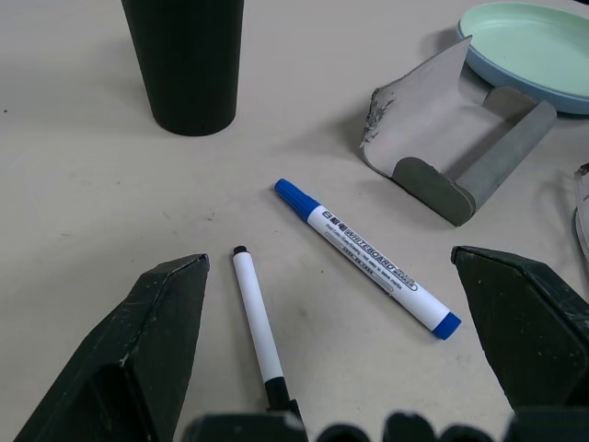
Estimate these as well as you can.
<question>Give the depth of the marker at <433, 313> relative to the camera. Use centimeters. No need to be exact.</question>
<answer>15 centimeters.</answer>
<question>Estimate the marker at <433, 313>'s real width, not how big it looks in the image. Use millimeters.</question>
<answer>12 millimeters.</answer>
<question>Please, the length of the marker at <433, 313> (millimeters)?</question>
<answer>110 millimeters.</answer>
